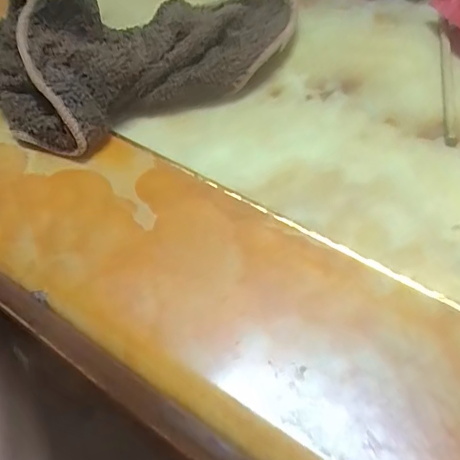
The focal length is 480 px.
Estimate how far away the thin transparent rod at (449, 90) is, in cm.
33.5
